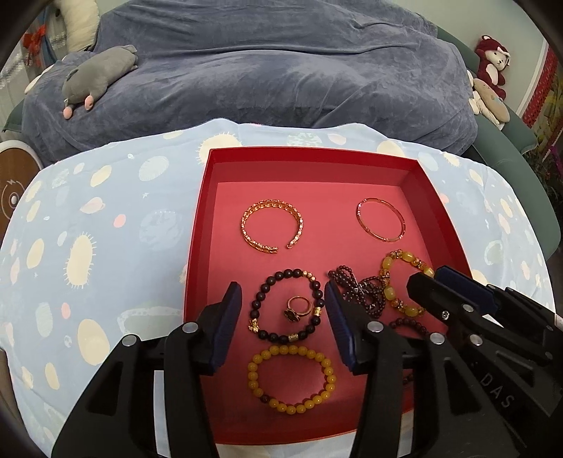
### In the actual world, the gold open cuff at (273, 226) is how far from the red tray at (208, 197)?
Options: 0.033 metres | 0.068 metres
0.068 metres

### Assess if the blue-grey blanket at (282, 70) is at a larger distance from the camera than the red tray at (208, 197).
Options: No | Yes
Yes

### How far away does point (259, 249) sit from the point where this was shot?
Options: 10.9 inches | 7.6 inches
7.6 inches

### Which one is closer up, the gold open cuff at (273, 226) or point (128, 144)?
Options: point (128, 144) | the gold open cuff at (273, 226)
the gold open cuff at (273, 226)

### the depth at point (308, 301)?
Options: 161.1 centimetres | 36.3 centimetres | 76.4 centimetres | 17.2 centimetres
17.2 centimetres

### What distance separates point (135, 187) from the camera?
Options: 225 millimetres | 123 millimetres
225 millimetres

